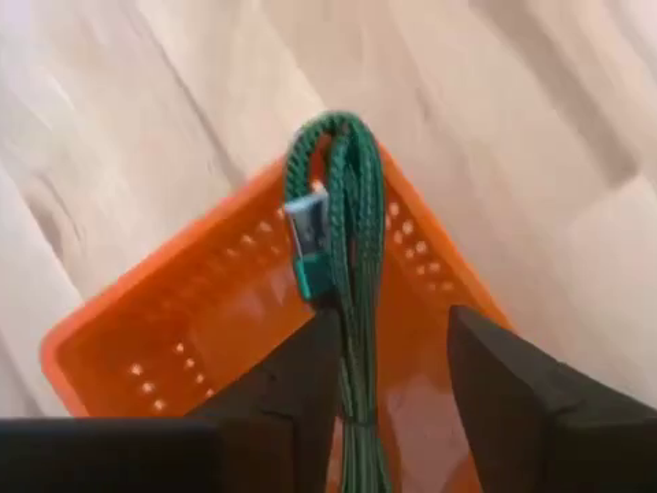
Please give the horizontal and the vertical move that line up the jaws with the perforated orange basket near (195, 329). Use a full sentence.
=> The lateral and vertical move bringing the gripper in line with the perforated orange basket near (195, 329) is 77 millimetres left and 40 millimetres down.
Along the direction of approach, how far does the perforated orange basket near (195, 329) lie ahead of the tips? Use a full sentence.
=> The forward offset of the perforated orange basket near (195, 329) from the gripper's fingertips along the tool axis is 63 millimetres.
